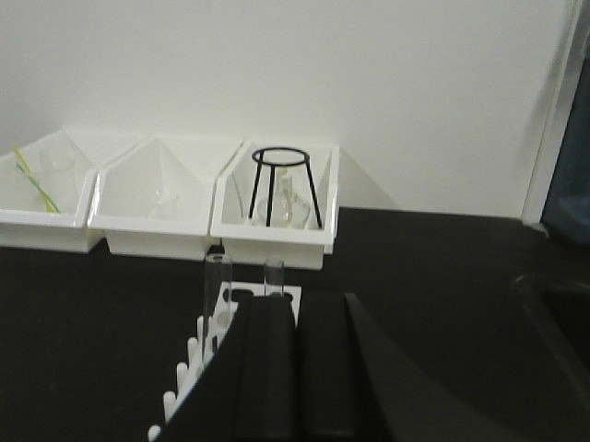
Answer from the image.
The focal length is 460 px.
Tell me if point (585,261) is farther away than point (50,117).
[A] Yes
[B] No
-> [B]
Tell me if point (313,16) is farther away than point (219,367).
[A] Yes
[B] No
-> [A]
Estimate depth: point (518,261).
[A] 1350 millimeters
[B] 634 millimeters
-> [B]
What's the camera's distance to point (387,117)?
[A] 397 millimeters
[B] 219 millimeters
[C] 1305 millimeters
[D] 720 millimeters
-> [D]
What's the distance to point (101,23) from the camera position?
[A] 367 millimeters
[B] 191 millimeters
[C] 704 millimeters
[D] 1351 millimeters
-> [C]
Let me check the distance from point (585,261) to point (518,261).
[A] 177 millimeters
[B] 92 millimeters
-> [B]
